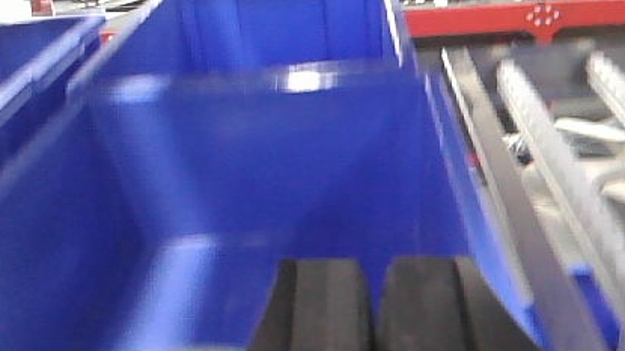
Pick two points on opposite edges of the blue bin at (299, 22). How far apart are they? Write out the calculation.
Physical size ≈ 33.8 cm
Edges: (119, 34), (402, 16)
Size in the image = √((402 − 119)² + (34 − 16)²) = 284 px
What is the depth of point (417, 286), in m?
0.111
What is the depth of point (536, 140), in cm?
99.8
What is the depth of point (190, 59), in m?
1.141
